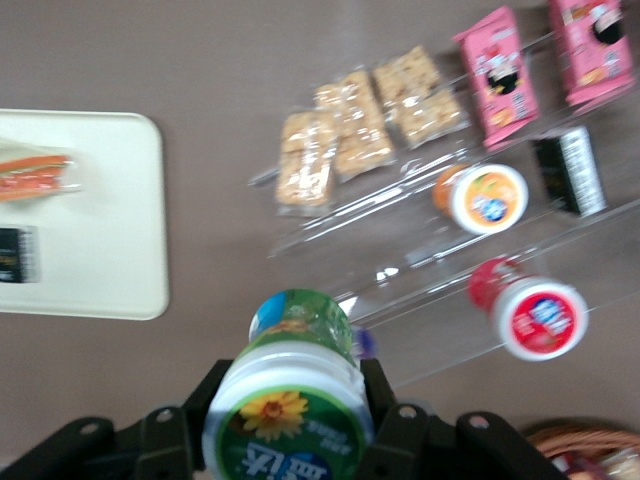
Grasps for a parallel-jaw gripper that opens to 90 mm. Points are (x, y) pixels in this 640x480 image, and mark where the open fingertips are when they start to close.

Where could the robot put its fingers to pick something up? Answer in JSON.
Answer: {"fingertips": [[465, 240], [490, 153]]}

